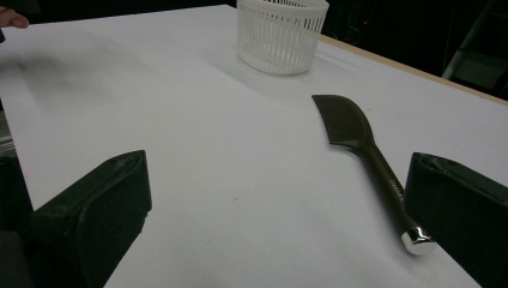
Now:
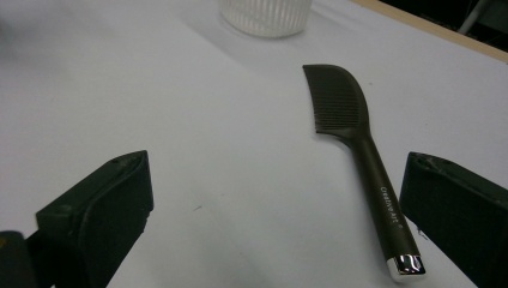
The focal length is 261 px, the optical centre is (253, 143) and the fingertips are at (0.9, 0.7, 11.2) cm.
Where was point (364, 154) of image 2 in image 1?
[372, 158]
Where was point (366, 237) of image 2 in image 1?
[380, 222]
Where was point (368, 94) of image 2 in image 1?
[369, 117]
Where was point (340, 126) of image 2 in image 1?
[349, 138]
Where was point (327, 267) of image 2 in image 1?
[350, 243]
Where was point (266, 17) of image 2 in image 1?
[278, 60]
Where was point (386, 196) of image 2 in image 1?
[395, 186]
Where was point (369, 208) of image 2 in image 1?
[380, 199]
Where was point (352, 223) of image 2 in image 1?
[367, 212]
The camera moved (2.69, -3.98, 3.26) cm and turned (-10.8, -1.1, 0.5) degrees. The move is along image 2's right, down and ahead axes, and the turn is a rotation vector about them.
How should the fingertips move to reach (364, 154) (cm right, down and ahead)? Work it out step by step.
Same point in image 1: (372, 158)
Lens distortion: small
Corrected for the turn = (372, 158) rotated by (10.8, 1.1, -0.5) degrees = (379, 107)
Disparity in y = 107 - 154 = -47 px
Pixels from centre = 107 - 143 = -36 px
Depth = (focal length * move down - pixels from centre * move ahead) / disparity = (261 * (-3.98) - (-36) * 3.26) / (-47) = (-1038.78 - (-117.36)) / (-47) = -921.42 / (-47) = 19.6 cm
Right of the camera = (x - centre x) * depth / focal length = (364 - 253) * 19.6 / 261 = 8.3 cm
Down from the camera = (y - centre y) * depth / focal length = (154 - 143) * 19.6 / 261 = 0.8 cm
From the fingertips = (right, down, depth) - fingertips = (8.3, 0.8, 19.6) - (0.9, 0.7, 11.2) = (7.4, 0.1, 8.4) cm
Between the fingers? no
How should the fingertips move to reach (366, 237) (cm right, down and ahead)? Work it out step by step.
Same point in image 1: (380, 222)
Lens distortion: small
Corrected for the turn = (380, 222) rotated by (10.8, 1.1, -0.5) degrees = (382, 170)
Disparity in y = 170 - 237 = -67 px
Pixels from centre = 170 - 143 = 27 px
Depth = (focal length * move down - pixels from centre * move ahead) / disparity = (261 * (-3.98) - 27 * 3.26) / (-67) = (-1038.78 - 88.02) / (-67) = -1126.8 / (-67) = 16.8 cm
Right of the camera = (x - centre x) * depth / focal length = (366 - 253) * 16.8 / 261 = 7.3 cm
Down from the camera = (y - centre y) * depth / focal length = (237 - 143) * 16.8 / 261 = 6.1 cm
From the fingertips = (right, down, depth) - fingertips = (7.3, 6.1, 16.8) - (0.9, 0.7, 11.2) = (6.4, 5.4, 5.6) cm
Between the fingers? no
